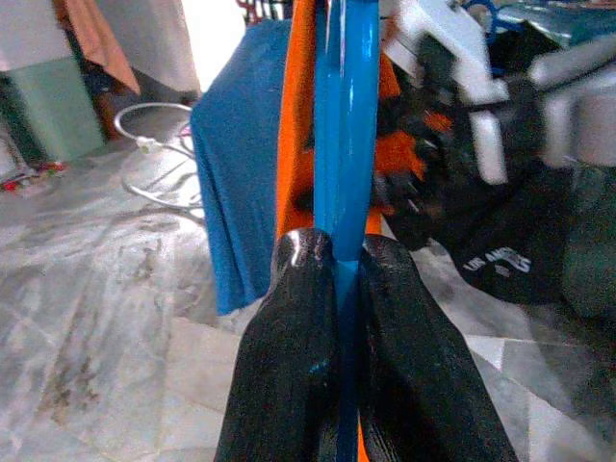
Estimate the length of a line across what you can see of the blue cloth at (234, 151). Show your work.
Actual size ≈ 53.8 cm
Opposite edges: (222, 314), (243, 38)
Apparent size = √((243 - 222)² + (314 - 38)²) = 277 px
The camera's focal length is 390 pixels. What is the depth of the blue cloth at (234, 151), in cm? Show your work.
Distance = focal length × actual size / apparent size = 390 × 53.8 / 277 = 75.7 cm
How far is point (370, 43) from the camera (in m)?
0.077
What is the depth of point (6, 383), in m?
0.991
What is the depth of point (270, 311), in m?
0.067
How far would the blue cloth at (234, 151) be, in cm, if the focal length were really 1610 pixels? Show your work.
Distance = focal length × actual size / apparent size = 1610 × 53.8 / 277 = 312.7 cm
